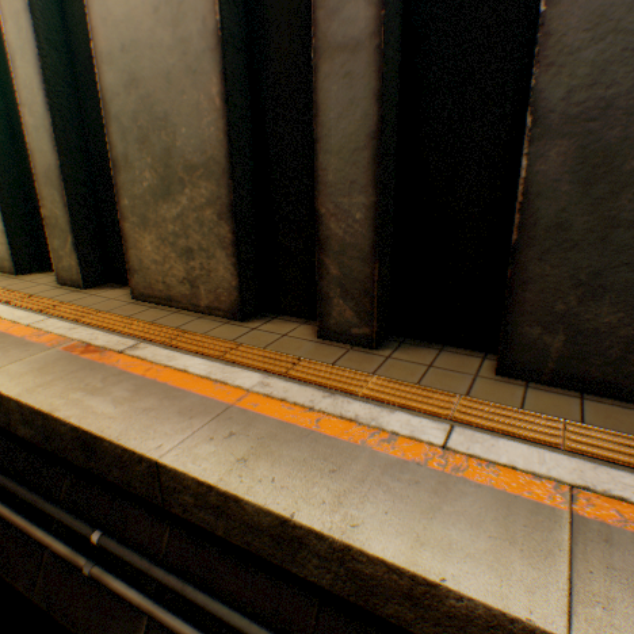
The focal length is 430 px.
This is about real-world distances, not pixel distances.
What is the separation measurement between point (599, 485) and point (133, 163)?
4680 mm

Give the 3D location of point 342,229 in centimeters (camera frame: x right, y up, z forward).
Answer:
(21, 71, 348)

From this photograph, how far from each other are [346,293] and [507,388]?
144 centimetres

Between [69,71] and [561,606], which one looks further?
[69,71]

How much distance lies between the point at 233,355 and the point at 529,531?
2.43 metres

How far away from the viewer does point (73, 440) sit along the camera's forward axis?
9.43 ft

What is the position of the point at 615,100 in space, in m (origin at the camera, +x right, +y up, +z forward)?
(1.70, 1.23, 2.36)

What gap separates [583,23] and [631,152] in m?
0.77

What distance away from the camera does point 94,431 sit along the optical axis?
2.71m

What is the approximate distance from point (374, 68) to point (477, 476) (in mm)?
2695

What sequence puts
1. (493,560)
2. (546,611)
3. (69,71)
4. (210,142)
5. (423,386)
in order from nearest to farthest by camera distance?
(546,611) → (493,560) → (423,386) → (210,142) → (69,71)

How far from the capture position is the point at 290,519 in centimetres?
204

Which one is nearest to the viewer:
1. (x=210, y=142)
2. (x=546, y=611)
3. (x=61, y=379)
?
(x=546, y=611)

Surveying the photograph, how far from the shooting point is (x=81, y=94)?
5.01 m

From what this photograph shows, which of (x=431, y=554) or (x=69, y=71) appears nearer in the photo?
(x=431, y=554)

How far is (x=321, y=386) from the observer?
312 cm

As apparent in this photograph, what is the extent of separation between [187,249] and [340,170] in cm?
193

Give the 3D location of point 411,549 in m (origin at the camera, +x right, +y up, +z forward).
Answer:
(0.40, -0.97, 1.85)

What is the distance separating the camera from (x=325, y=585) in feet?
6.76

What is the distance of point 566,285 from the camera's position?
9.15 ft

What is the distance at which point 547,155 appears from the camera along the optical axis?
261 cm

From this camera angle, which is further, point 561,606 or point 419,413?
point 419,413

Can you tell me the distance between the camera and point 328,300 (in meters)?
3.76
